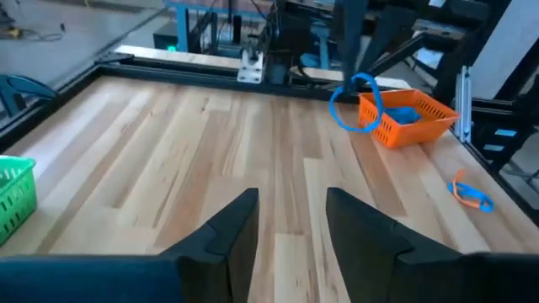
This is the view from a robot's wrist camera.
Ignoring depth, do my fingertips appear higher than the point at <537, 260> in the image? Yes.
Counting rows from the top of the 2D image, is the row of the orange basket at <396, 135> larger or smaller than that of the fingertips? Smaller.
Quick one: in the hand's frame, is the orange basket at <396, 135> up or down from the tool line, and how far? 6.8 centimetres down.
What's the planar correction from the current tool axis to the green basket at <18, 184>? 25.6 centimetres left and 6.2 centimetres down.
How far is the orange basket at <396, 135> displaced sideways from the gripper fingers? 19.3 centimetres right.
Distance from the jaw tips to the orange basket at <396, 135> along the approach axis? 33.3 centimetres.
